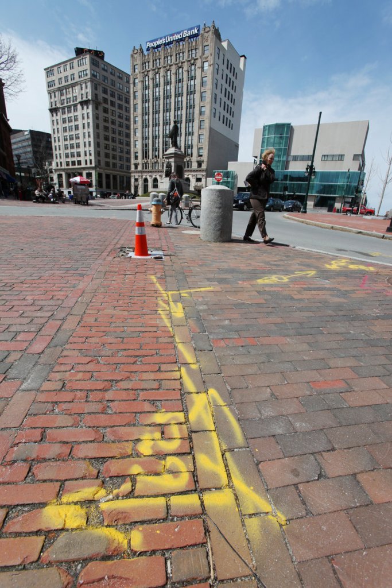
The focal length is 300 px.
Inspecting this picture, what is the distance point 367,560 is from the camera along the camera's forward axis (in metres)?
1.18

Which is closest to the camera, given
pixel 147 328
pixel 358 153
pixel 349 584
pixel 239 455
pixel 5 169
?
pixel 349 584

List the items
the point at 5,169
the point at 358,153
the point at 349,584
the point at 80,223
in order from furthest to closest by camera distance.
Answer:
the point at 358,153 → the point at 5,169 → the point at 80,223 → the point at 349,584

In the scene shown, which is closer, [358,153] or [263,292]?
[263,292]

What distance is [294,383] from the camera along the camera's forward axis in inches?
86.8

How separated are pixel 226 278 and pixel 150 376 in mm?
2691

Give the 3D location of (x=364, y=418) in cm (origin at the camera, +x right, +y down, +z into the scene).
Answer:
(107, 79, 191)

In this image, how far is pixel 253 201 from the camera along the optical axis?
739 centimetres

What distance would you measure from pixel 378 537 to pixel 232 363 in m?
1.32

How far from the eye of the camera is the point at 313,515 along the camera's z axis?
4.36 feet

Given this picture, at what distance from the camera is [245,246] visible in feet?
24.2

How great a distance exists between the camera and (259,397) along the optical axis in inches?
80.2

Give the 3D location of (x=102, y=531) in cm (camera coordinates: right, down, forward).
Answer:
(-38, 95, 121)

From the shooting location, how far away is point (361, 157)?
62750 mm

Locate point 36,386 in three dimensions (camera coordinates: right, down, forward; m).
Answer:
(-1.06, 0.61, 2.00)

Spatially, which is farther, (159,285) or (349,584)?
(159,285)

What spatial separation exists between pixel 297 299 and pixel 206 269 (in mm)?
1677

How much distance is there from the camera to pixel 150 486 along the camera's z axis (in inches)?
55.4

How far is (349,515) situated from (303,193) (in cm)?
7353

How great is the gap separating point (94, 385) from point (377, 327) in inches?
113

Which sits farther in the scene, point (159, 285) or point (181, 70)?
point (181, 70)

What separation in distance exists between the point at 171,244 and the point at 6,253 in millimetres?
3307

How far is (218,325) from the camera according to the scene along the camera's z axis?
120 inches
